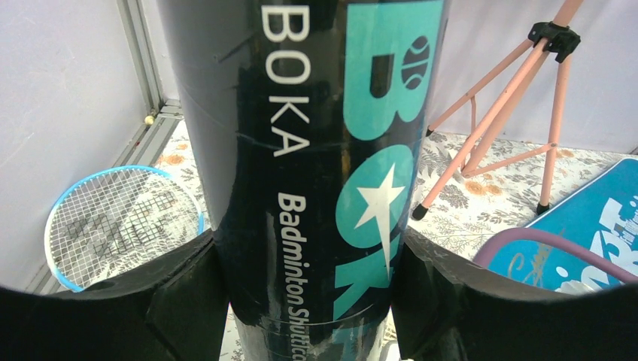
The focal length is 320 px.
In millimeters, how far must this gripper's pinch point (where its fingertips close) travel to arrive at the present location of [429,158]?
586

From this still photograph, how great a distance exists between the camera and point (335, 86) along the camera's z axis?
0.063m

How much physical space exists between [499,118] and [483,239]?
0.203m

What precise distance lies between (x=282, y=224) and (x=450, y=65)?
70.0 cm

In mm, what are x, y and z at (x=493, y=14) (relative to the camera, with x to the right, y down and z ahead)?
(323, -316, 596)

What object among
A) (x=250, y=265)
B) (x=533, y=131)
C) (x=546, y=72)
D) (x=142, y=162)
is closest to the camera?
(x=250, y=265)

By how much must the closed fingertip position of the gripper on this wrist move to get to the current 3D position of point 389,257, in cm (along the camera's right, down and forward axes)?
(2.2, 0.3, -5.5)

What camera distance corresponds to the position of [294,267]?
8.5 cm

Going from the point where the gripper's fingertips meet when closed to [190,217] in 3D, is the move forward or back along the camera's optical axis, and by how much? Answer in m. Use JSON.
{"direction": "forward", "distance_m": 0.343}

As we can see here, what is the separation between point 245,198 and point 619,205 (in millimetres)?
814

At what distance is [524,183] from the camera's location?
663mm

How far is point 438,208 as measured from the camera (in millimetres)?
579

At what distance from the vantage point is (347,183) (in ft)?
0.246

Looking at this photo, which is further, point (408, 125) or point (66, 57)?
point (66, 57)

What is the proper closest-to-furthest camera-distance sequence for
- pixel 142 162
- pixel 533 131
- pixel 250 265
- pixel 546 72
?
pixel 250 265
pixel 142 162
pixel 546 72
pixel 533 131

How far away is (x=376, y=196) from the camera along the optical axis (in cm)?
7.9

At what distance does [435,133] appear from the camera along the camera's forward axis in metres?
0.750

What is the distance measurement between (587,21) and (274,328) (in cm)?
81.0

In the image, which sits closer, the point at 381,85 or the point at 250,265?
the point at 381,85

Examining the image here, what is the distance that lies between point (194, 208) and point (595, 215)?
0.719m

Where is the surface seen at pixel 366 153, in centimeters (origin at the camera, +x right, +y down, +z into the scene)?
(1.0, -0.7, 7.2)

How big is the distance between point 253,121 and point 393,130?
31mm

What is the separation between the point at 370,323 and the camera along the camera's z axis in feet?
0.157

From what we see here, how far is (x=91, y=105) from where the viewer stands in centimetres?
52.1

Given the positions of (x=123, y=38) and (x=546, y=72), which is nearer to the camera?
(x=123, y=38)

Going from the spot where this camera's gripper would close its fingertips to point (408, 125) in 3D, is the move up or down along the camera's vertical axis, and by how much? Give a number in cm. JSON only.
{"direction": "up", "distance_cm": 3.2}

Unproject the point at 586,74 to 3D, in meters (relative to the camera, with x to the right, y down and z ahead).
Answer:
(0.562, -0.231, 0.677)
